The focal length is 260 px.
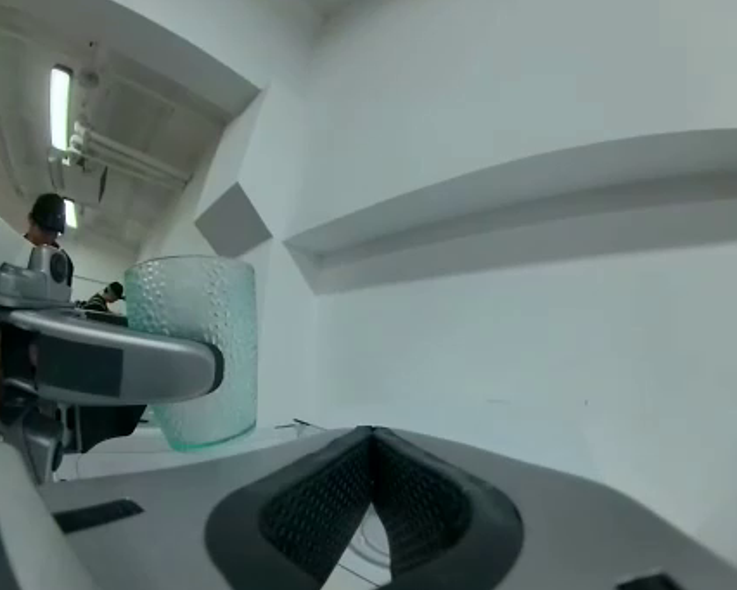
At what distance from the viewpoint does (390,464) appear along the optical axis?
0.299 feet

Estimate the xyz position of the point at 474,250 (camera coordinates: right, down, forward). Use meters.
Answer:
(0.247, -0.105, 0.574)

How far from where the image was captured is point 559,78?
1.162ft

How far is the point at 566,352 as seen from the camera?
41.6 centimetres

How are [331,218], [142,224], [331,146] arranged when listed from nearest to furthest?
[331,218] → [331,146] → [142,224]

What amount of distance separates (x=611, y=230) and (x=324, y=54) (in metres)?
1.393

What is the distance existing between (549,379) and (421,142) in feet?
1.855

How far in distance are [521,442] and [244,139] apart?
3.749ft

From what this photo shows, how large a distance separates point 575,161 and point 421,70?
1.625 ft

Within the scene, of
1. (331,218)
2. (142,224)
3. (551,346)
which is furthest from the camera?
(142,224)

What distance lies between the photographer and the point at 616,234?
0.390 meters

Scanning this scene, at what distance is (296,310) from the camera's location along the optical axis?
2.610 feet

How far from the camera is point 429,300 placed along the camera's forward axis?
0.617m

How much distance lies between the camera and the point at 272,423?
673 mm

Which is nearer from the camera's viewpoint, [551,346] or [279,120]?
[551,346]

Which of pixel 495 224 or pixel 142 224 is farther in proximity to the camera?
pixel 142 224

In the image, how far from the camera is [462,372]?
1.744 ft

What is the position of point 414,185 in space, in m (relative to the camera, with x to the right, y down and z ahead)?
(0.095, -0.229, 0.519)

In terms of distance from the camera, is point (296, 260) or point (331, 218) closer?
point (331, 218)

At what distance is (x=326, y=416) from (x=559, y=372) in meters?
0.622

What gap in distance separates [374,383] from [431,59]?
2.974ft

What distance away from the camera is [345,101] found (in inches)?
29.87

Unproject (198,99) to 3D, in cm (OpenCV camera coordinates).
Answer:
(-147.2, -165.8, 171.0)
